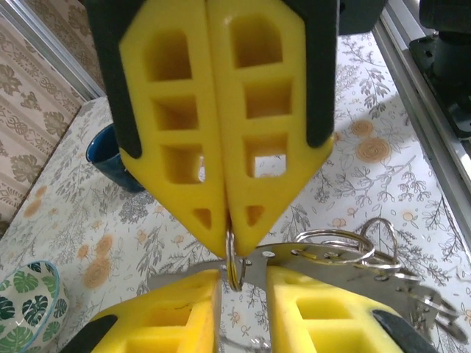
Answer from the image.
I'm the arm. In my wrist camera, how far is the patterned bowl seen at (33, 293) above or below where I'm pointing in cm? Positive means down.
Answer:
24.0
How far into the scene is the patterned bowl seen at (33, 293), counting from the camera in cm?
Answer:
38.6
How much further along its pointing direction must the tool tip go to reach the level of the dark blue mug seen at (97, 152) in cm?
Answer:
34.5
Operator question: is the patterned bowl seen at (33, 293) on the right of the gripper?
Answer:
No.
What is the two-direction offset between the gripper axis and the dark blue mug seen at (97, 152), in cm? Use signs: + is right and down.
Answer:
(-22.1, 8.7)
